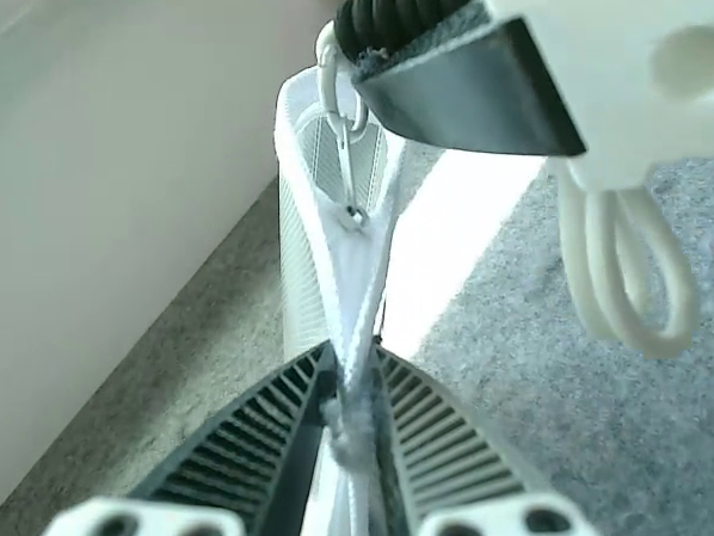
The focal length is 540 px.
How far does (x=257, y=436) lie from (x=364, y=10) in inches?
3.89

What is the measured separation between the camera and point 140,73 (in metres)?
0.510

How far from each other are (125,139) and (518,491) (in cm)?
52.1

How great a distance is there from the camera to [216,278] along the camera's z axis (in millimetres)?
566

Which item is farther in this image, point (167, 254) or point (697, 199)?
point (167, 254)

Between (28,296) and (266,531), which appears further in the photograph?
(28,296)

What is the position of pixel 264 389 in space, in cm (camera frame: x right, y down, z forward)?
(-1.9, 2.5, 11.2)

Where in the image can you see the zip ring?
[330,82]

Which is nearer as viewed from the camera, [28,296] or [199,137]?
[28,296]

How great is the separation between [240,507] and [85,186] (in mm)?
489

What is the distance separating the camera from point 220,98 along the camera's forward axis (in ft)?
1.870

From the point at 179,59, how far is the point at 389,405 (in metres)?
0.518

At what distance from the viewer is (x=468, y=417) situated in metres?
0.097

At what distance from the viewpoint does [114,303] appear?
0.540 m

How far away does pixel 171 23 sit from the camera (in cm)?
51.7

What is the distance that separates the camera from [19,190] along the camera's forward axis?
1.514 ft

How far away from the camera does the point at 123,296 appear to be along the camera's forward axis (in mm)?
545

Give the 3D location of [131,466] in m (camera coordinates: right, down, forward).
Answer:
(-0.184, 0.162, 0.443)
